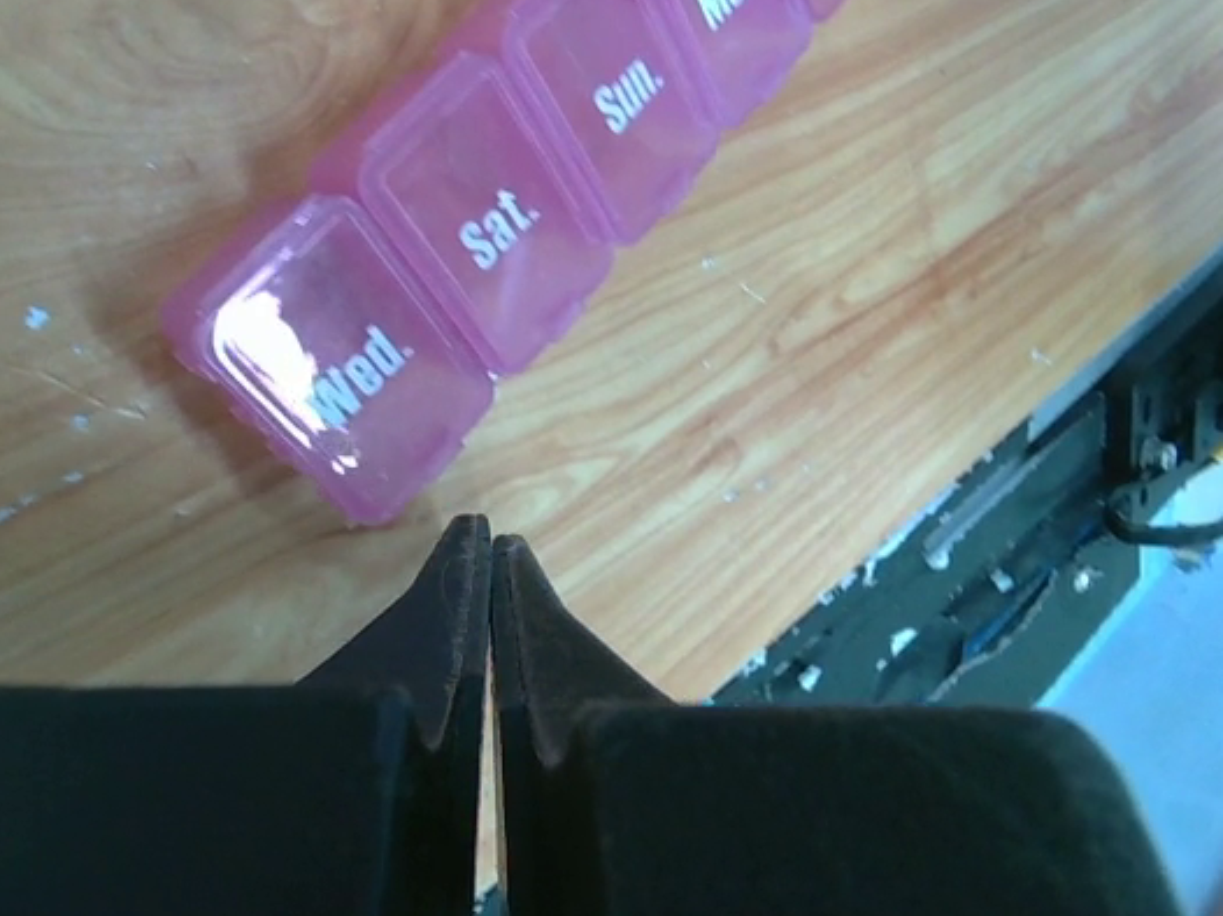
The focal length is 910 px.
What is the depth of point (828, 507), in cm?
22.7
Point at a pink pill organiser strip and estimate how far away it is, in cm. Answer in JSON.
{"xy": [356, 321], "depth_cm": 11.8}
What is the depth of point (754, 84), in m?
0.148
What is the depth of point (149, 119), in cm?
11.7
